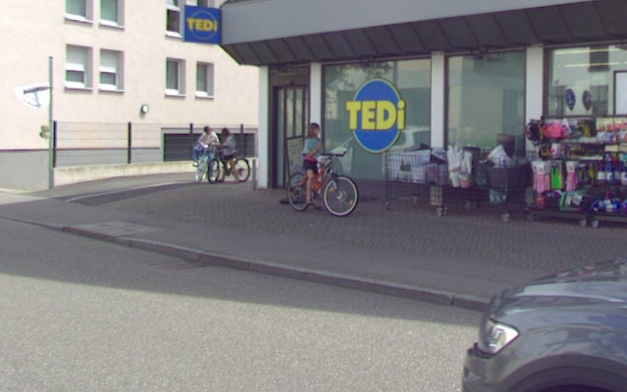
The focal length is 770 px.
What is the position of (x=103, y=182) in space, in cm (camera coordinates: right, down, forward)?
(-517, -36, 1996)

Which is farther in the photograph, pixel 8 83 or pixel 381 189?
pixel 8 83

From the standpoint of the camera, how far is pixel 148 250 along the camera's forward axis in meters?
10.8

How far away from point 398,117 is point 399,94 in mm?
397

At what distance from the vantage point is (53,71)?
23051 millimetres

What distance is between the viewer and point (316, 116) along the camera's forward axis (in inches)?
593

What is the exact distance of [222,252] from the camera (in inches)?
389

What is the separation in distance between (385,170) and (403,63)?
6.22ft

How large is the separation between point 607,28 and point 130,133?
47.9 feet

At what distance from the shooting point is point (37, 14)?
881 inches

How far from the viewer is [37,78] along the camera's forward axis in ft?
73.9

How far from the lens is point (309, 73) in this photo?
604 inches

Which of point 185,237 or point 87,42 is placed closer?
point 185,237

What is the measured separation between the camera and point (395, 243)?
9922 millimetres

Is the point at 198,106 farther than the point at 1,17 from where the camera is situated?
Yes

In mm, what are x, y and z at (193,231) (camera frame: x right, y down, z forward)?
(-1749, 492, 11751)

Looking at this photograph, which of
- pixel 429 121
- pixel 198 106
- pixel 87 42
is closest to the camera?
pixel 429 121

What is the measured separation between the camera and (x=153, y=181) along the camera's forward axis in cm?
2021

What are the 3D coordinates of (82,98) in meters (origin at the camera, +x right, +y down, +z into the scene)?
(-6.86, -2.90, 23.93)

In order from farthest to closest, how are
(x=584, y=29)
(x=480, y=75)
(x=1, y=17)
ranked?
(x=1, y=17) → (x=480, y=75) → (x=584, y=29)

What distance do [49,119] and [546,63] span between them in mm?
16077

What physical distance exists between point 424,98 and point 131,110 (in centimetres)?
1486

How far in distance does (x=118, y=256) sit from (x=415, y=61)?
5.88 metres
